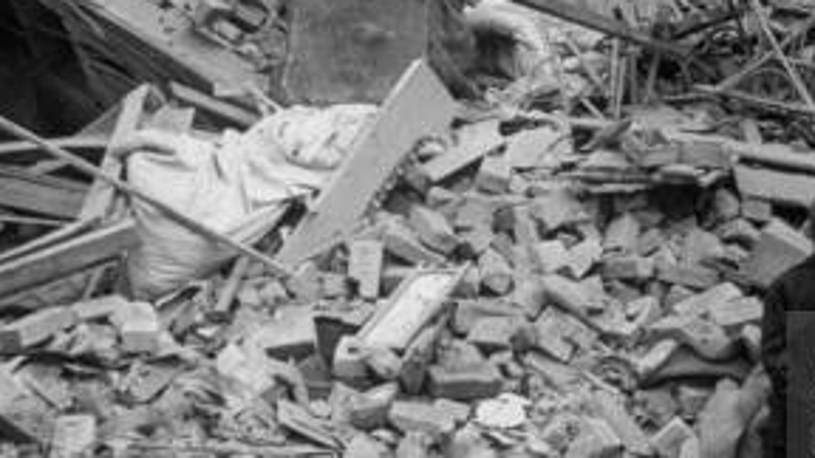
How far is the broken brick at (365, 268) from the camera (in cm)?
879.7
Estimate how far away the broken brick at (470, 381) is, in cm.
785.9
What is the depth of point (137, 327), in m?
8.391
